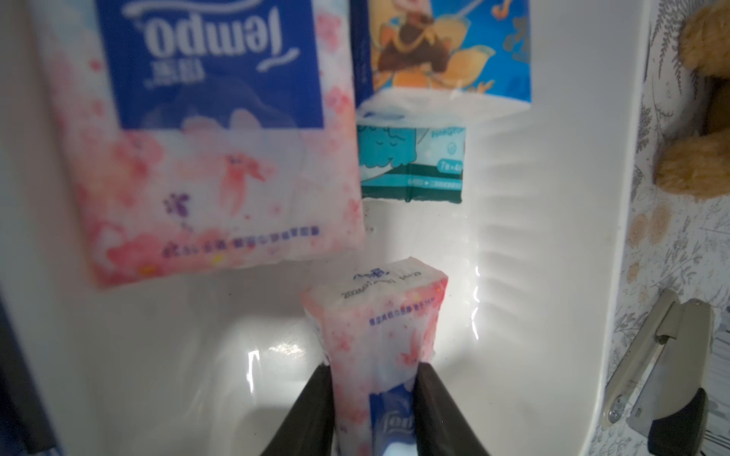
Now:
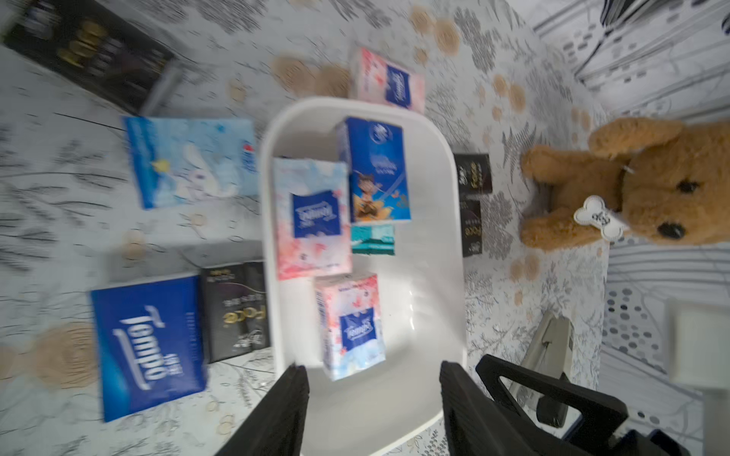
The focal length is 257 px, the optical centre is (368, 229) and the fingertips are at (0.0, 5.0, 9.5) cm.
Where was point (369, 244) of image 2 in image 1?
[408, 176]
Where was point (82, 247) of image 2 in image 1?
out of view
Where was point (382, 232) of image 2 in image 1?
[441, 150]
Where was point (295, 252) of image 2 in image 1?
[144, 187]
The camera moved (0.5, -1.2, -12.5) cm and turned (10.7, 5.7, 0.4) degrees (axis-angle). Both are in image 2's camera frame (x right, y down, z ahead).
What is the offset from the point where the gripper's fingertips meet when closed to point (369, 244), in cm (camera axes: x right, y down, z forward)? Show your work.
Same point in image 1: (408, 176)
Lens distortion: small, but non-square pixels can throw off triangulation
Depth by eye: about 22.4 cm
Right of the camera = (x - centre x) * depth / focal length = (369 - 368) * 22.4 / 257 = 0.1 cm
Down from the camera = (y - centre y) * depth / focal length = (244 - 229) * 22.4 / 257 = 1.3 cm
From the fingertips = (right, down, depth) - fingertips = (0.1, 1.3, 22.4) - (0.0, 5.0, 9.5) = (0.1, -3.7, 12.9) cm
Between the fingers? no
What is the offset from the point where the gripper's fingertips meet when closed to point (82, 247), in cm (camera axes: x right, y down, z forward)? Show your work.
Same point in image 1: out of view, so can't triangulate
Depth by eye: about 16.2 cm
Right of the camera = (x - centre x) * depth / focal length = (82 - 368) * 16.2 / 257 = -18.0 cm
Down from the camera = (y - centre y) * depth / focal length = (247 - 229) * 16.2 / 257 = 1.1 cm
From the fingertips = (right, down, depth) - fingertips = (-18.0, 1.1, 16.2) - (0.0, 5.0, 9.5) = (-18.0, -3.9, 6.7) cm
Between the fingers? no
